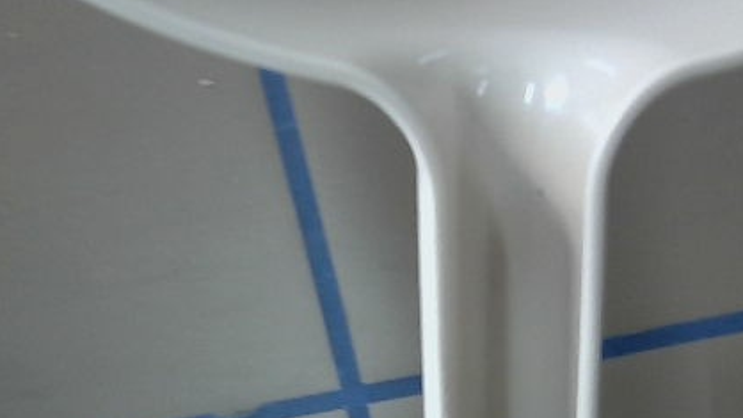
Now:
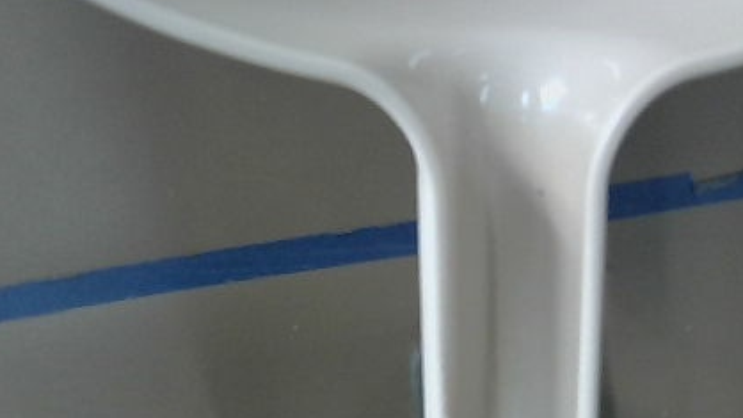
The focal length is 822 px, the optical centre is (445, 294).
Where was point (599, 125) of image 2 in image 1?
moved
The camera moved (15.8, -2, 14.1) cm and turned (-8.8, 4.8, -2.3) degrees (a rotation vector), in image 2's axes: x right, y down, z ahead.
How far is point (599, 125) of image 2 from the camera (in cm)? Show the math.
In image 1: it moved, so can't triangulate
Depth by eye ≈ 14.4 cm
